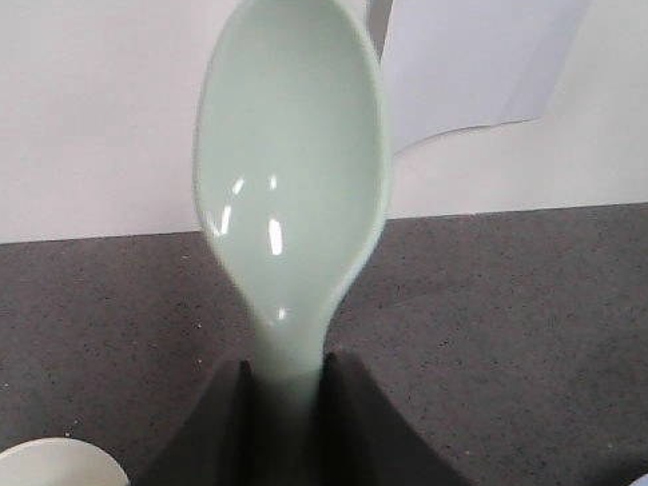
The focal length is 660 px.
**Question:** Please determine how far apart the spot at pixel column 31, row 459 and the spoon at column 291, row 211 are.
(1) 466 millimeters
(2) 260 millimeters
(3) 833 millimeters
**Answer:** 2

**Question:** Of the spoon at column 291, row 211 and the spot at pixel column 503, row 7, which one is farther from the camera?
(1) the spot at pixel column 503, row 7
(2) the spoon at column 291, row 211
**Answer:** 1

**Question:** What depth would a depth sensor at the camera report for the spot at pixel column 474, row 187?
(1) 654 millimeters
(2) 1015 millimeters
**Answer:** 1

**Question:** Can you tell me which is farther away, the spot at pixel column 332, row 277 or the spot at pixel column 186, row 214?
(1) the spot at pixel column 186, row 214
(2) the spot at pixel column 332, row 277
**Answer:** 1

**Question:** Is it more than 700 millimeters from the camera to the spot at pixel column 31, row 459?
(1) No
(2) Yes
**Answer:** 1

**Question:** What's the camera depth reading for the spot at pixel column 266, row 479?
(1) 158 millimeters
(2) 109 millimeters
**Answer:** 2

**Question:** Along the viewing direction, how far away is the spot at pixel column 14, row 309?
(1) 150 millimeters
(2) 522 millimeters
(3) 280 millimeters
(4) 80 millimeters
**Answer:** 2

